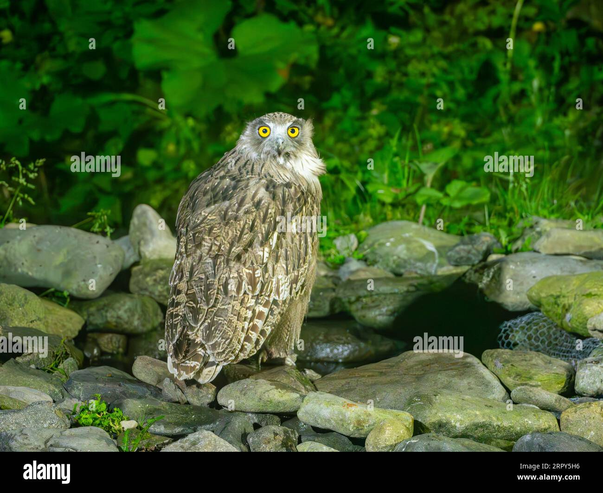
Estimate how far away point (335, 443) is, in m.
3.156
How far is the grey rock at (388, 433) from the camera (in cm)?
299.6
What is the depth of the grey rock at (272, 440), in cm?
300.8
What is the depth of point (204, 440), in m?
2.898
